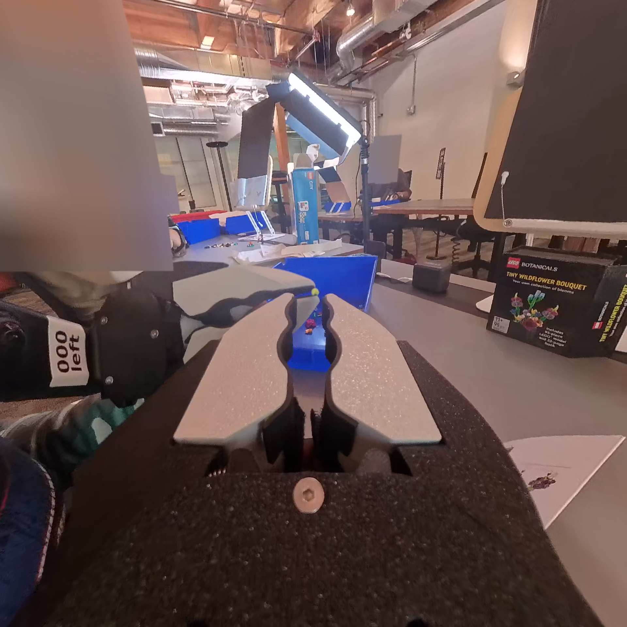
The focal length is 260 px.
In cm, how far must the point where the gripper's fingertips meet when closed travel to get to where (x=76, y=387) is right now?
13.8

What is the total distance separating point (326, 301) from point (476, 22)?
587.3cm

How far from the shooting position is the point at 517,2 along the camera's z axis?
3341mm

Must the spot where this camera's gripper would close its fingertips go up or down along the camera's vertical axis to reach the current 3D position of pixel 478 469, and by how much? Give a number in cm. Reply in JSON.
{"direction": "down", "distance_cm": 4.3}

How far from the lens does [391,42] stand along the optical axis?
3822mm

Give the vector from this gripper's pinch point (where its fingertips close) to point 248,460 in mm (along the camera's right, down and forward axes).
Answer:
(-13, 41, -86)

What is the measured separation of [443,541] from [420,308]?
544 millimetres

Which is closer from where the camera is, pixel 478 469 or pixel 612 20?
pixel 478 469

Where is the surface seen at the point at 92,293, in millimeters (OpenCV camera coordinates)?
(-685, -63, 816)

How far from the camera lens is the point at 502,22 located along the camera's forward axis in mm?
3479

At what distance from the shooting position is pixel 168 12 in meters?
3.65

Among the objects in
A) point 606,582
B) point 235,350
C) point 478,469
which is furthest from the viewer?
point 606,582

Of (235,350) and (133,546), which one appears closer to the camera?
(133,546)

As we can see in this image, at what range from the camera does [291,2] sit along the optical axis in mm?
3802

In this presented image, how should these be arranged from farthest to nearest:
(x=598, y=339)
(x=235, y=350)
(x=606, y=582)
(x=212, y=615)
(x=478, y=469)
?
(x=598, y=339) → (x=606, y=582) → (x=235, y=350) → (x=478, y=469) → (x=212, y=615)

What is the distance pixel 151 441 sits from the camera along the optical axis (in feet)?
0.21

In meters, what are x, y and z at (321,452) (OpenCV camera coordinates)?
(0.008, 0.142, 0.270)

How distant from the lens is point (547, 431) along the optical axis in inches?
10.61

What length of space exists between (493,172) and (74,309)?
114.4 cm

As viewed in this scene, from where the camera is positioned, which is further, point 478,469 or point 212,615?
point 478,469

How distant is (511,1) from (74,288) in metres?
5.71

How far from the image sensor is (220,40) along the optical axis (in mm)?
4062

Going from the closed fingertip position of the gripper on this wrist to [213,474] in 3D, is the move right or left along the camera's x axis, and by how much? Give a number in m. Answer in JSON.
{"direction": "left", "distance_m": 0.021}

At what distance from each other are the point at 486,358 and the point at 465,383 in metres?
0.07

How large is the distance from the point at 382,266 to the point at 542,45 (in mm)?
519

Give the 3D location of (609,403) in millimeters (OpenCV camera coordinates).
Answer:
(330, 100, 293)

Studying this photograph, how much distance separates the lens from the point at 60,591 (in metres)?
0.04
